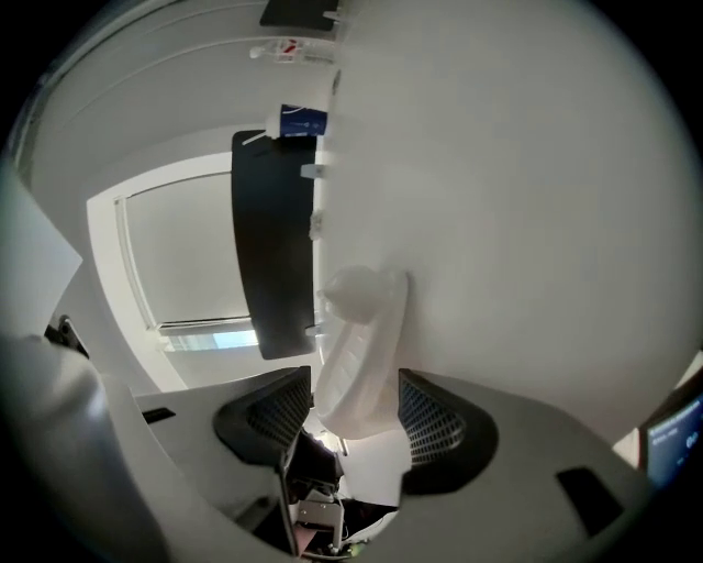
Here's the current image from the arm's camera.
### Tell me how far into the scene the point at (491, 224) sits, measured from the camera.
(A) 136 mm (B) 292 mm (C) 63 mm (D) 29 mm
C

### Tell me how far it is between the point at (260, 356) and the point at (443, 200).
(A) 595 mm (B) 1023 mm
B

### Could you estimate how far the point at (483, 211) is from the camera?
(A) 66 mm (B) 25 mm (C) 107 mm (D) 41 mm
A

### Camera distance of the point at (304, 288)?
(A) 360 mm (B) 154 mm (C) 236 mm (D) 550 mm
D

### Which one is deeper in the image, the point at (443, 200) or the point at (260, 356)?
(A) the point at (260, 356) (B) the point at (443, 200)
A

